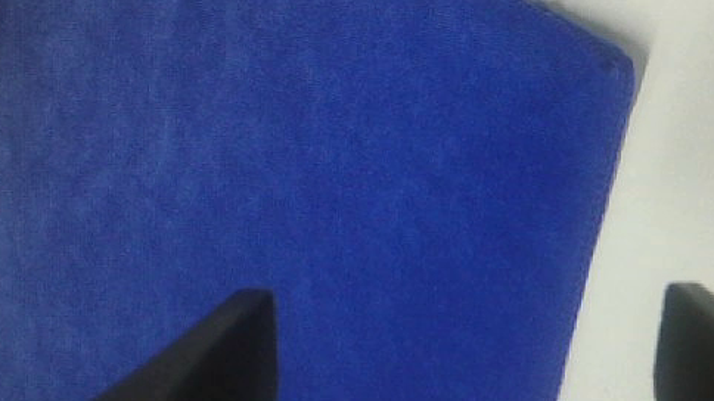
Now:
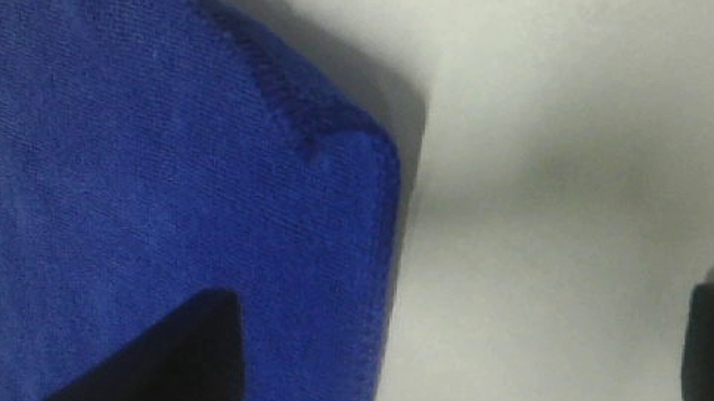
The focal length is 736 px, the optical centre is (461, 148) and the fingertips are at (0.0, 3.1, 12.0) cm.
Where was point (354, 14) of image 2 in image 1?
[607, 4]
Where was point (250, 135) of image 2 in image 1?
[528, 81]
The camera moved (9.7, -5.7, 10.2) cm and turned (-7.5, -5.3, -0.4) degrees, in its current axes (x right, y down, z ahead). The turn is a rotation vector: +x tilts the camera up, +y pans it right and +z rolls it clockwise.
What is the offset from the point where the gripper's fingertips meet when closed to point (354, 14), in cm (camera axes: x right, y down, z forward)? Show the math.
Same point in image 1: (607, 4)
Lens distortion: small
Corrected for the turn = (607, 4) rotated by (7.5, 5.3, 0.4) degrees = (687, -103)
Shift in x = 687 - 354 = 333 px
Pixels from centre = 687 - 461 = 226 px
Depth = (focal length × move right - pixels from centre × move ahead) / shift = (736 × 9.7 - 226 × 10.2) / 333 = (7139.2 - 2305.2) / 333 = 4834 / 333 = 14.5 cm
Right of the camera = (x - centre x) × depth / focal length = (354 - 461) × 14.5 / 736 = -2.1 cm
Down from the camera = (y - centre y) × depth / focal length = (14 - 148) × 14.5 / 736 = -2.6 cm
From the fingertips = (right, down, depth) - fingertips = (-2.1, -2.6, 14.5) - (0.0, 3.1, 12.0) = (-2.1, -5.7, 2.5) cm
Between the fingers? no
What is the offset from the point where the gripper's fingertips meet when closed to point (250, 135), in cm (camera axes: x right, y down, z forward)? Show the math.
Same point in image 1: (528, 81)
Lens distortion: small
Corrected for the turn = (528, 81) rotated by (7.5, 5.3, 0.4) degrees = (601, -19)
Shift in x = 601 - 250 = 351 px
Pixels from centre = 601 - 461 = 140 px
Depth = (focal length × move right - pixels from centre × move ahead) / shift = (736 × 9.7 - 140 × 10.2) / 351 = (7139.2 - 1428) / 351 = 5711.2 / 351 = 16.3 cm
Right of the camera = (x - centre x) × depth / focal length = (250 - 461) × 16.3 / 736 = -4.7 cm
Down from the camera = (y - centre y) × depth / focal length = (135 - 148) × 16.3 / 736 = -0.3 cm
From the fingertips = (right, down, depth) - fingertips = (-4.7, -0.3, 16.3) - (0.0, 3.1, 12.0) = (-4.7, -3.4, 4.3) cm
Between the fingers? no
